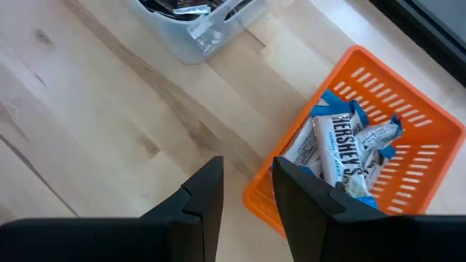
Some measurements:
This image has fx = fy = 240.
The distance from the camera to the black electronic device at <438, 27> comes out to 243 millimetres.
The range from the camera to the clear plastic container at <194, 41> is 208 millimetres.
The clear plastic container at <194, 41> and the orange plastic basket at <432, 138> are 219 millimetres apart.
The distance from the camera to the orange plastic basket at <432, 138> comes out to 198 millimetres.
